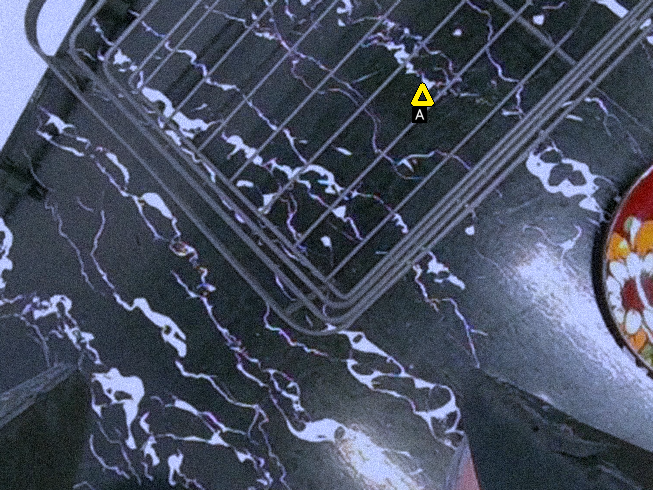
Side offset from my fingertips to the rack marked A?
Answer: Looks like 0.087 metres to the right.
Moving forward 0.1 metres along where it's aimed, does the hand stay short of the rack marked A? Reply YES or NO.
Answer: YES
